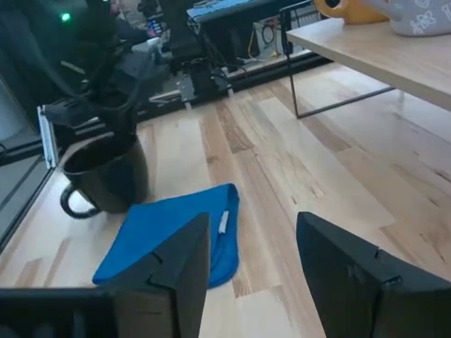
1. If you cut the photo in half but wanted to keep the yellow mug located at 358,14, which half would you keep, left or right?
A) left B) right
B
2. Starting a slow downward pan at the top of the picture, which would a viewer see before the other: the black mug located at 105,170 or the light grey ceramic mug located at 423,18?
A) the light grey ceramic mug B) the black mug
A
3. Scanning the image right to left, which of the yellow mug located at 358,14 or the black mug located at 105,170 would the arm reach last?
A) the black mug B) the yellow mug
A
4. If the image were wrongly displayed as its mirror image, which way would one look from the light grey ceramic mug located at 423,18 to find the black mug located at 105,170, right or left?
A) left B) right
B
